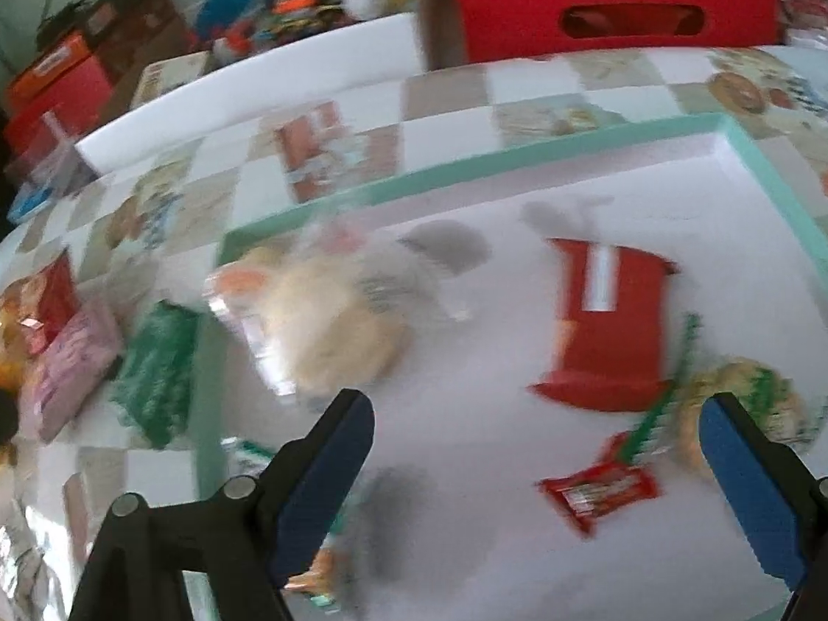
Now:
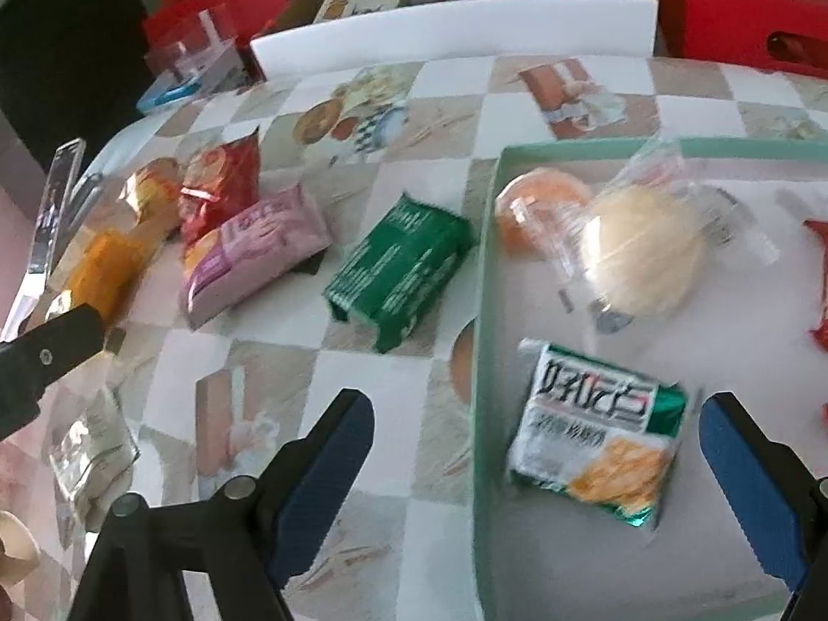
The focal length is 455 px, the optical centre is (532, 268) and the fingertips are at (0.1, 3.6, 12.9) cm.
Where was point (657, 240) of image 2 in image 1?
[306, 325]
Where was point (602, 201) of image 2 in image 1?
[282, 280]
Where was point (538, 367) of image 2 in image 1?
[231, 466]
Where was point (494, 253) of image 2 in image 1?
[215, 347]
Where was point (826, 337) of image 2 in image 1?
[552, 392]
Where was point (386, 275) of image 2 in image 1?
[146, 380]
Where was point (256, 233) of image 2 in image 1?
[66, 353]
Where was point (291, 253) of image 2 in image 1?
[93, 367]
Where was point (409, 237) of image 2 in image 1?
[159, 342]
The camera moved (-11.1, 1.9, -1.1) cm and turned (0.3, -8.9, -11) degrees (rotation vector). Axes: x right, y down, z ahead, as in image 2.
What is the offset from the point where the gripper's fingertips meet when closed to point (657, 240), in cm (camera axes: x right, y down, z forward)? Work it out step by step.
Same point in image 1: (306, 325)
Lens distortion: too large to triangulate
Depth ≈ 18.0 cm
Right of the camera ≈ 5.1 cm
Down from the camera ≈ -1.1 cm
From the fingertips = (right, down, depth) - fingertips = (5.1, -1.1, 18.0) - (0.1, 3.6, 12.9) = (5.0, -4.7, 5.1) cm
Is that point where the fingertips would close? no
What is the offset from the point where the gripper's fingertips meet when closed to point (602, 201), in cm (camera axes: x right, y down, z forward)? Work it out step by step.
Same point in image 1: (282, 280)
Lens distortion: too large to triangulate
Depth ≈ 19.2 cm
Right of the camera = (x - centre x) × depth / focal length = (602 - 532) × 19.2 / 455 = 3.0 cm
Down from the camera = (y - centre y) × depth / focal length = (201 - 268) × 19.2 / 455 = -2.8 cm
From the fingertips = (right, down, depth) - fingertips = (3.0, -2.8, 19.2) - (0.1, 3.6, 12.9) = (2.9, -6.4, 6.3) cm
Is that point where the fingertips would close? no
